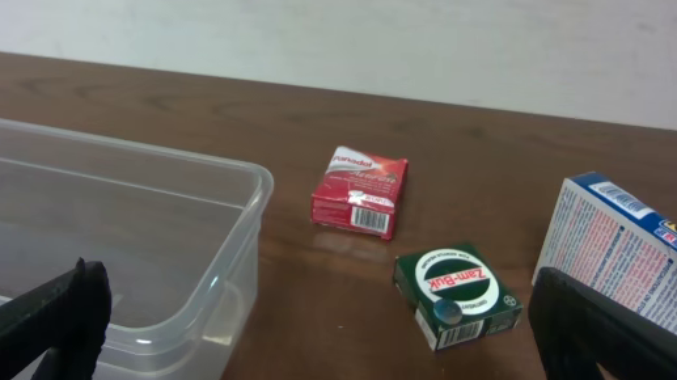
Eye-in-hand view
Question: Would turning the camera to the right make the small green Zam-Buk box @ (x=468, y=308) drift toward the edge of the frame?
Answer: No.

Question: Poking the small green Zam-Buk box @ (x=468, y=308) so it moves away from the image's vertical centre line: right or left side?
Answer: Left.

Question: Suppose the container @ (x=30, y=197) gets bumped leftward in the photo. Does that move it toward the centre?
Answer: No.

